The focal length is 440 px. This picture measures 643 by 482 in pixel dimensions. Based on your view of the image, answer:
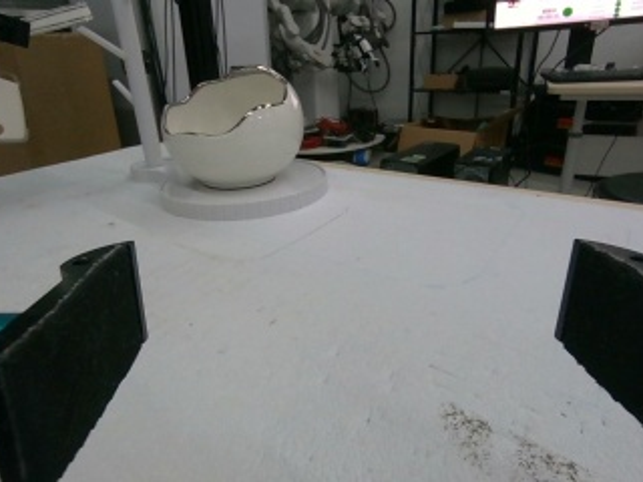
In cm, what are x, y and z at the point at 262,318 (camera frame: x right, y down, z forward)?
(-3.2, 4.2, 23.8)

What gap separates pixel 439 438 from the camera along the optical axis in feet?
0.531

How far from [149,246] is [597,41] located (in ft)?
10.145

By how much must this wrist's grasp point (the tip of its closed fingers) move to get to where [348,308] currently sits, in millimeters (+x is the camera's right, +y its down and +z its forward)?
(11, 31, 130)

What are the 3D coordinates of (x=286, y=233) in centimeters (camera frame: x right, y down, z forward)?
(-2.8, -0.5, 34.3)

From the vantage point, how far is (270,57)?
267.6cm

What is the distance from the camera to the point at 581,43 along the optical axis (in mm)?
1523

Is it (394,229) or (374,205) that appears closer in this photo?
(394,229)

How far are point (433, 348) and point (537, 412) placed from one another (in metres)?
0.051

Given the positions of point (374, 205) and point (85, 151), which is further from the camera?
point (85, 151)

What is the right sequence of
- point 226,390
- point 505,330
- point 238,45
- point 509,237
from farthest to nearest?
point 238,45, point 509,237, point 505,330, point 226,390

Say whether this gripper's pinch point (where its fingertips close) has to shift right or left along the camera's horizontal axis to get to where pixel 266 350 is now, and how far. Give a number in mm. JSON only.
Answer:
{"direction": "left", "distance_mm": 31}

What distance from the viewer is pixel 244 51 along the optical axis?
2451 millimetres

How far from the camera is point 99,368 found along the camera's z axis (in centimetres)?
7.2

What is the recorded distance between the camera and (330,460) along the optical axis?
0.155 m

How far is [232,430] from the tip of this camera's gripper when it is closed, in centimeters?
9.5

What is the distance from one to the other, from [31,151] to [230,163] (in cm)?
180.6

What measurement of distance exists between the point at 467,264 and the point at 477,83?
2.882 m

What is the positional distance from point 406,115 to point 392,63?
411 mm

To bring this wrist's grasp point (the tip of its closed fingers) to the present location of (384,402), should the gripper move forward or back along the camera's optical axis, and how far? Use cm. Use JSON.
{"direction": "forward", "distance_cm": 6.6}

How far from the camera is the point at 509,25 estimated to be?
1.515 m

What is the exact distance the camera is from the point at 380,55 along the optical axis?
131.10 inches

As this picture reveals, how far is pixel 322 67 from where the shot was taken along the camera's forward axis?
10.034ft

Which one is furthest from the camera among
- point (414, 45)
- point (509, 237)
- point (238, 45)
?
point (414, 45)

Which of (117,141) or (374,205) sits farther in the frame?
(117,141)

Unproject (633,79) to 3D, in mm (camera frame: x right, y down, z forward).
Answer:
(860, -446, 1233)

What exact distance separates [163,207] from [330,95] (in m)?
3.062
